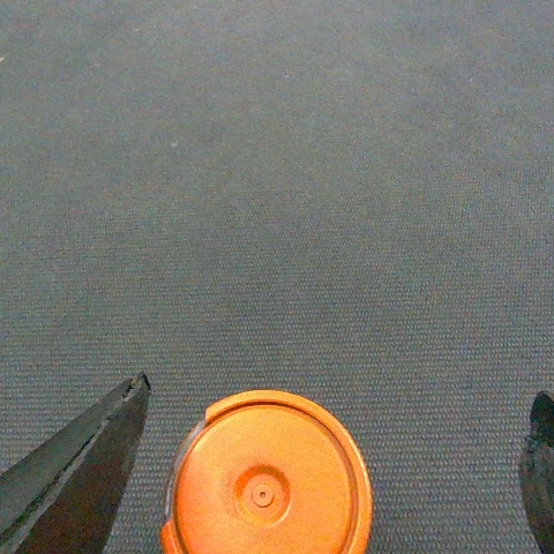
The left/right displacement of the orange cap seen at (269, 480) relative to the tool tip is 1.1 cm to the left.
